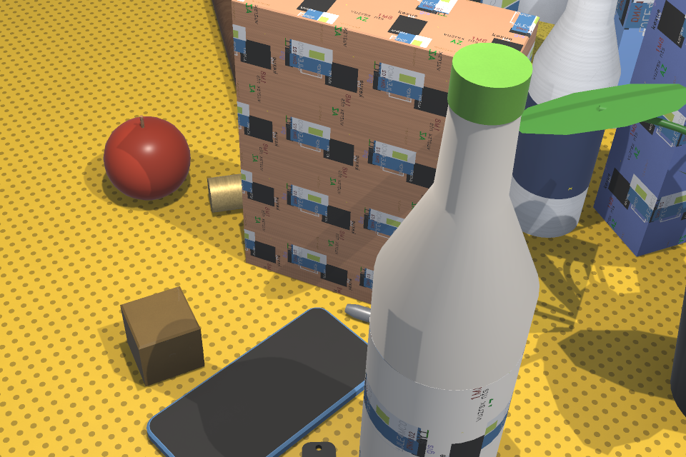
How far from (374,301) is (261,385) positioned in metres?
0.194

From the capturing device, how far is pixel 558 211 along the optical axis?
0.698m

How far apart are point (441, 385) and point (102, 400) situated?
0.265m

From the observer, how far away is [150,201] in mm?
732

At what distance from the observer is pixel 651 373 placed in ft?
2.050

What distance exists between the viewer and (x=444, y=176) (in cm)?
37.5

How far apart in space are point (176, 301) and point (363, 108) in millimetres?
177

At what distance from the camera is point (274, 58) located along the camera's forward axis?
551mm

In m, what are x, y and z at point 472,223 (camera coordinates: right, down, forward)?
(0.053, -0.002, 0.381)

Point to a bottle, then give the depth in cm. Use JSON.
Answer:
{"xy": [455, 280], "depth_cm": 39.1}

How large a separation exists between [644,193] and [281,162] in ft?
0.883

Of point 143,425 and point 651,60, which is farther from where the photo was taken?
point 651,60

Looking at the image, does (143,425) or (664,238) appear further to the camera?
(664,238)

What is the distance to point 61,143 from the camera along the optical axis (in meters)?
0.781

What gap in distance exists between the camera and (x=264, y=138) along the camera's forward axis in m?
0.597

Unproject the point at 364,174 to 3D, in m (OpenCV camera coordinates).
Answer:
(0.013, -0.034, 0.583)

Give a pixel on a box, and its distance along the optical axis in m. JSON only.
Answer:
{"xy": [346, 123], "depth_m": 0.561}

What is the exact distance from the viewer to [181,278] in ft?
2.208

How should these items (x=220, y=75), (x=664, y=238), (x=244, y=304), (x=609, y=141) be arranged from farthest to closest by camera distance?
(x=220, y=75) > (x=609, y=141) > (x=664, y=238) > (x=244, y=304)
